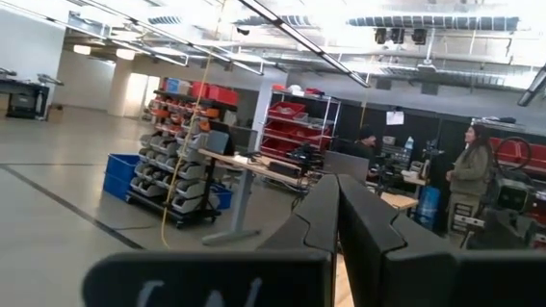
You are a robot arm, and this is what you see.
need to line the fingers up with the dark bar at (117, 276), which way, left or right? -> left
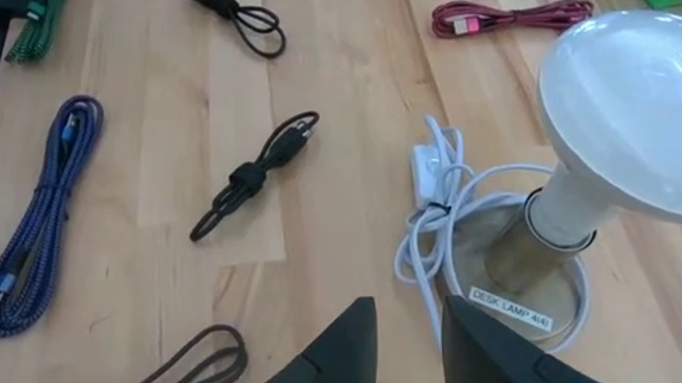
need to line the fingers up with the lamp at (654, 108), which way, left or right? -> right
